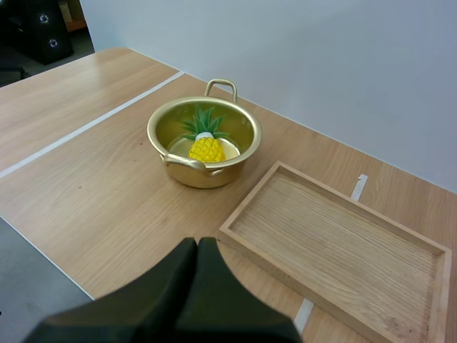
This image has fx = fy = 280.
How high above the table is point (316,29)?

177mm

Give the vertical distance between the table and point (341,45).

165mm

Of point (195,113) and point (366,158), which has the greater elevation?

point (195,113)

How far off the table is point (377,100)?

102mm

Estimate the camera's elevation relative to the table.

326mm

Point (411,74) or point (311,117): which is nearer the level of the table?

point (311,117)

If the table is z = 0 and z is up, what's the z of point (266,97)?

26mm

